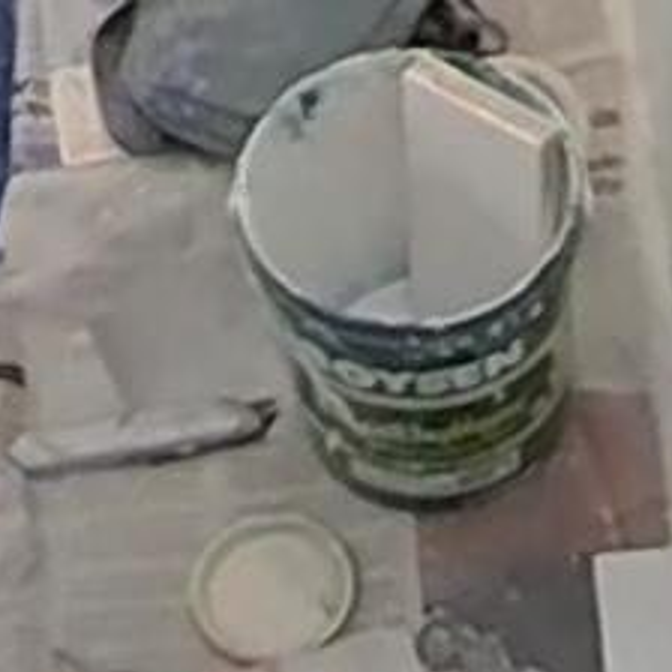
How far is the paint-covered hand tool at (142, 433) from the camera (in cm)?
109.8
